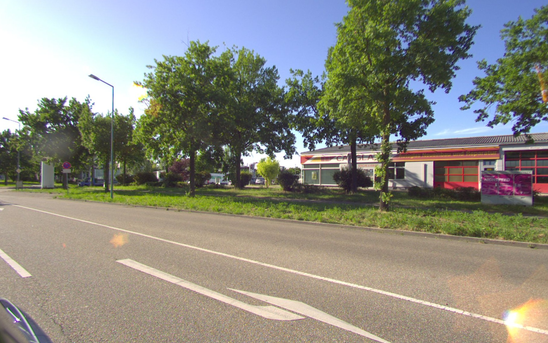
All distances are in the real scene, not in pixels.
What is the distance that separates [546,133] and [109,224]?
122 feet

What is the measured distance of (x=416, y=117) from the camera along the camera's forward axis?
19065 millimetres

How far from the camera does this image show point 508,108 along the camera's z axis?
556 inches

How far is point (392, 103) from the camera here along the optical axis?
431 inches

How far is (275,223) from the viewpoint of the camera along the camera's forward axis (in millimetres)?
11493

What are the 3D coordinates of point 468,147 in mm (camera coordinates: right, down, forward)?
(16849, -2004, 26710)

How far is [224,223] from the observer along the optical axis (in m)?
11.3

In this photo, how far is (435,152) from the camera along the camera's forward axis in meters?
28.5

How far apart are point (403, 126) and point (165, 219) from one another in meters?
16.3

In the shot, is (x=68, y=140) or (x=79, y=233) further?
(x=68, y=140)

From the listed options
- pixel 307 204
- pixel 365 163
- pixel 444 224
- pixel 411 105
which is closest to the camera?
pixel 444 224

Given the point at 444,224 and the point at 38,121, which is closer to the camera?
the point at 444,224

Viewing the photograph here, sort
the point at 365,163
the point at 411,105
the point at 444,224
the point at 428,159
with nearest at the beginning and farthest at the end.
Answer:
1. the point at 444,224
2. the point at 411,105
3. the point at 428,159
4. the point at 365,163

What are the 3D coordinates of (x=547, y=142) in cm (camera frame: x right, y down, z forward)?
(2106, -214, 2388)

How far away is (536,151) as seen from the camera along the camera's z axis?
2907cm

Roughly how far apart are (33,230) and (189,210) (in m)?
7.12

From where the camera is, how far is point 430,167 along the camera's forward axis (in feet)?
94.2

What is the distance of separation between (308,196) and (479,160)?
16.0 metres

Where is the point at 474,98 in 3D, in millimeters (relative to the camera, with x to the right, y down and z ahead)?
(11928, -4226, 18370)

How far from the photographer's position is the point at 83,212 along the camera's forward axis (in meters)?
15.0

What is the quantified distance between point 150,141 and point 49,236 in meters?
12.2

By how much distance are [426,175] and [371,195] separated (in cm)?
1101

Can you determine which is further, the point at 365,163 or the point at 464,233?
the point at 365,163
